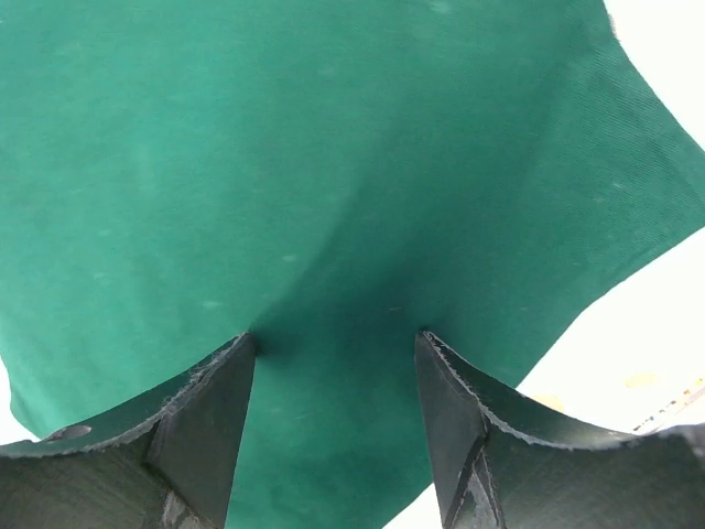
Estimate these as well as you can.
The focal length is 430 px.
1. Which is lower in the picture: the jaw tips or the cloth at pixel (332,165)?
the jaw tips
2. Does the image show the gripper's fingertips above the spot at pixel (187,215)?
no
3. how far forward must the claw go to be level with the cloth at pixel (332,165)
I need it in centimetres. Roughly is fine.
4 centimetres
